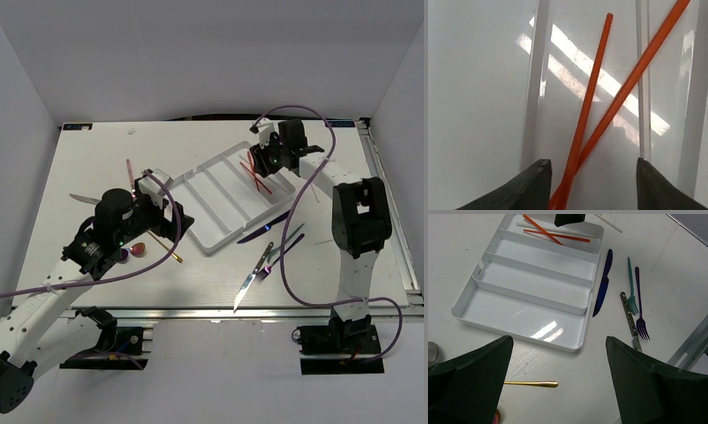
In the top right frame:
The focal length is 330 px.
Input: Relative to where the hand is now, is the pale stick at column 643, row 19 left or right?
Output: I'm going with right.
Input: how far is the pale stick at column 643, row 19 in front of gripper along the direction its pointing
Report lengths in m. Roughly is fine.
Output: Still 0.11 meters.
